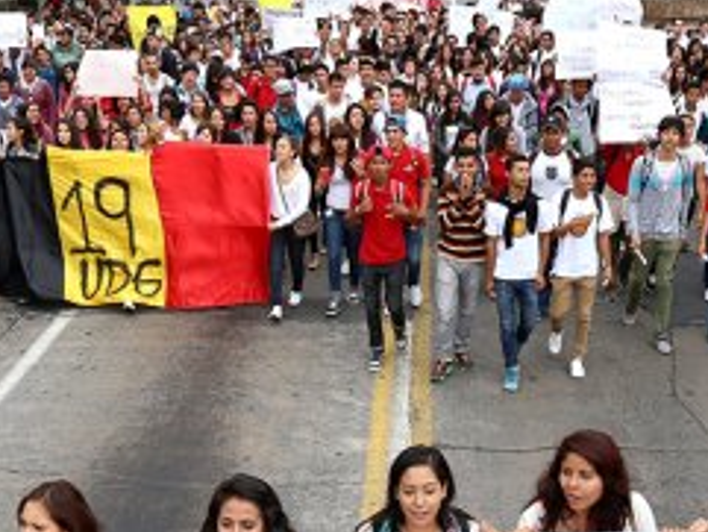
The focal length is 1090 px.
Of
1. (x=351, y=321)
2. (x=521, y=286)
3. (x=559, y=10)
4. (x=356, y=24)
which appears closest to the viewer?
(x=521, y=286)

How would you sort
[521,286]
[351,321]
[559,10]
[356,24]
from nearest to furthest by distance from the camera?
[521,286]
[351,321]
[559,10]
[356,24]

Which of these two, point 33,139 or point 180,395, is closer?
point 180,395

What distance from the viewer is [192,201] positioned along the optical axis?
9.14 m

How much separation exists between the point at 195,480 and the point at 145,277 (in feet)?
11.2

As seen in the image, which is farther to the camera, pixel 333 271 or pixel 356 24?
pixel 356 24

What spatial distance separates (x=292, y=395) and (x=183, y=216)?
7.67 ft

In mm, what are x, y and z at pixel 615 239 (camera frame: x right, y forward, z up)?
(2509, 10428, 247)

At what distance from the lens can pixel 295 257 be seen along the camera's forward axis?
369 inches

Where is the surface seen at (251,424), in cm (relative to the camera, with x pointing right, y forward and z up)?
(-66, 703, -103)

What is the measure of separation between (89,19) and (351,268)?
15859 mm

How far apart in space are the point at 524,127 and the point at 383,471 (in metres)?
5.89

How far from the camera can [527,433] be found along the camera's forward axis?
22.6 feet

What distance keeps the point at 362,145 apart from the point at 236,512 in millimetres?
7387

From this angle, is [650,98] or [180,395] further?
[650,98]

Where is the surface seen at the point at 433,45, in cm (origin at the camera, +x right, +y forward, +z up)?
(115, 1596, 316)

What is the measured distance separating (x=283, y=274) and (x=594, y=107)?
4.02 m

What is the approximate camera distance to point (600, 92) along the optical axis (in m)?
9.84

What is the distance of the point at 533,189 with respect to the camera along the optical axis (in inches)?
321

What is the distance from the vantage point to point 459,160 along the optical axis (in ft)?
23.9

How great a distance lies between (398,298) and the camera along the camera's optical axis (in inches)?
316

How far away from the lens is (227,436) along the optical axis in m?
6.87

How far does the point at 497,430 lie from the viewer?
6.94 meters
